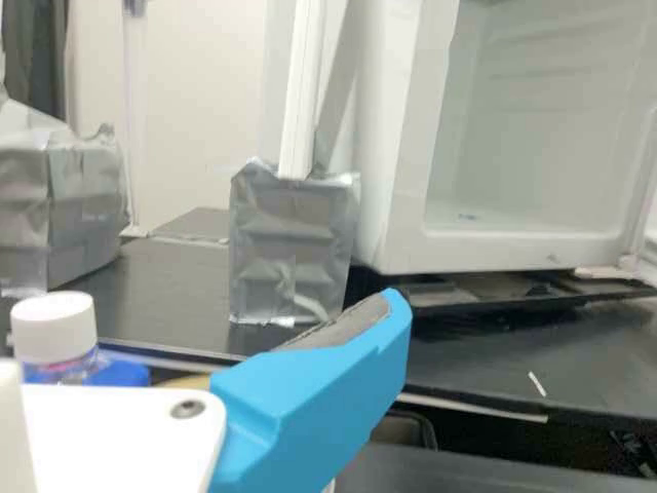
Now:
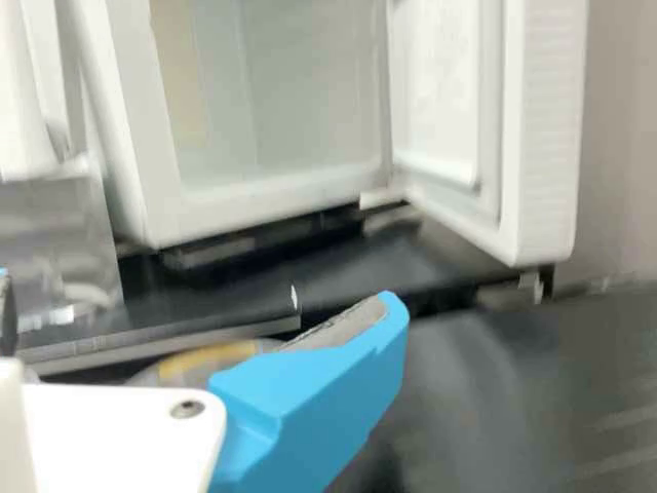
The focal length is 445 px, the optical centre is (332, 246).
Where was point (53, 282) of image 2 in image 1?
[287, 286]
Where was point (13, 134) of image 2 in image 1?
[298, 136]
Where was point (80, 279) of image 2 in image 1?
[309, 289]
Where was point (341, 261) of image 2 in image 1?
[579, 346]
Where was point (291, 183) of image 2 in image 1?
[523, 236]
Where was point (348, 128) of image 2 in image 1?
[586, 185]
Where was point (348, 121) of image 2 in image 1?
[588, 177]
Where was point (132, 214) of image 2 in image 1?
[367, 234]
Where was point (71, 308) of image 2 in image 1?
[293, 314]
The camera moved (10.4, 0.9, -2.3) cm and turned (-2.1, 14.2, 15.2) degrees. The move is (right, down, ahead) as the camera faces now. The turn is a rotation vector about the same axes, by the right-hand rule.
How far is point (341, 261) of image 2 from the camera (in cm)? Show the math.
Match in image 1: (579, 346)
Lens distortion: small
Corrected for the turn = (579, 346) rotated by (2.1, -14.2, -15.2) degrees = (463, 273)
Disparity in x = 463 - 341 = 122 px
Pixels from centre = 463 - 332 = 131 px
Depth = (focal length * move right - pixels from centre * move ahead) / disparity = (445 * 10.4 - 131 * (-2.3)) / 122 = (4628 - (-301.3)) / 122 = 4929.3 / 122 = 40.4 cm
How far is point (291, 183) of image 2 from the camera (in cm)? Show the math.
Match in image 1: (523, 236)
Lens distortion: small
Corrected for the turn = (523, 236) rotated by (2.1, -14.2, -15.2) degrees = (394, 188)
Disparity in x = 394 - 291 = 103 px
Pixels from centre = 394 - 332 = 62 px
Depth = (focal length * move right - pixels from centre * move ahead) / disparity = (445 * 10.4 - 62 * (-2.3)) / 103 = (4628 - (-142.6)) / 103 = 4770.6 / 103 = 46.3 cm
